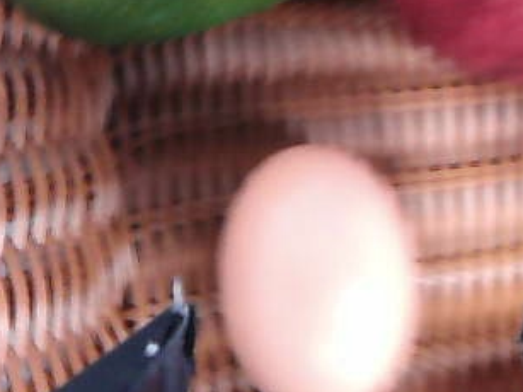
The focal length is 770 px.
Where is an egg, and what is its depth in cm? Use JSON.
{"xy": [317, 268], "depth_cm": 16.1}
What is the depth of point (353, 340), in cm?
16.1
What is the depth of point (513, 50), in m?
0.149
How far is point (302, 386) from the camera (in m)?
0.161
